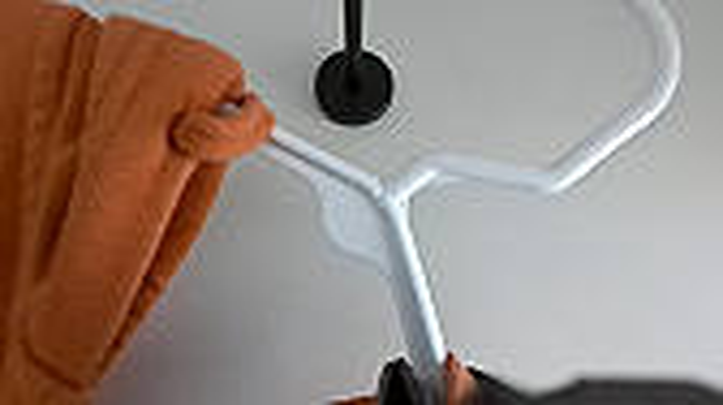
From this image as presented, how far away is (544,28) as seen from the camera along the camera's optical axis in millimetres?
228

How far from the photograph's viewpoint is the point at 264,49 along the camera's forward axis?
0.226 m

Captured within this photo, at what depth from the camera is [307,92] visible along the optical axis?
0.744 ft

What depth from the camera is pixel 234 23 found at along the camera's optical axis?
0.231m

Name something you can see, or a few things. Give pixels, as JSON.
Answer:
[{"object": "hanger", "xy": [398, 217]}, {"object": "black round fitting", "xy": [355, 79]}, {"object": "garment", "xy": [96, 196]}]

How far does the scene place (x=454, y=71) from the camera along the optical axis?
22.5 cm

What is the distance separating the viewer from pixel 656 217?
219 mm

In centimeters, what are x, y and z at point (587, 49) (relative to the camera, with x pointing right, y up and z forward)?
(13.9, 9.8, 23.1)

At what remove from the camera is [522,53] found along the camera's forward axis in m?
0.225

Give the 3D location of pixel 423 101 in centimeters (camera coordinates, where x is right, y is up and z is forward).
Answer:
(3.9, 6.5, 22.5)

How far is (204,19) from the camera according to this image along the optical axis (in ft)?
0.761
